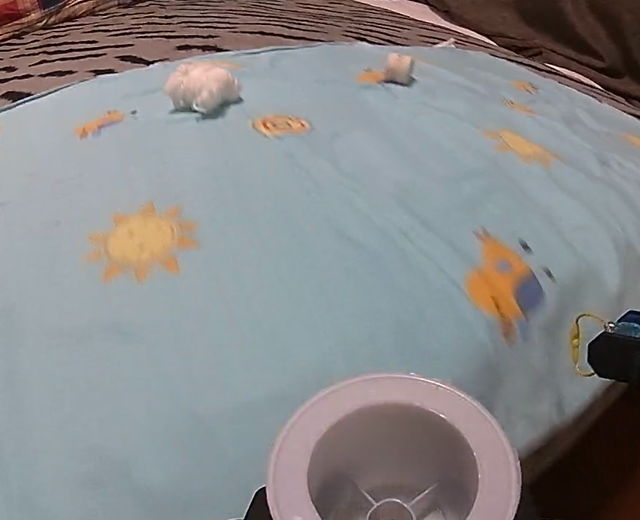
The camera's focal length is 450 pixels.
Give a pixel on a light blue blanket, and its distance along the optical axis in m. Answer: (245, 301), 0.19 m
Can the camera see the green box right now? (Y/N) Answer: N
Report the depth value at the spot at (346, 368). In m, please. Roughly is fine. Answer: 0.17 m
Point to a white crumpled tissue. Answer: (201, 88)
For this image, determine the depth of the spot at (234, 264). In m, please. Roughly is fine. Answer: 0.21 m
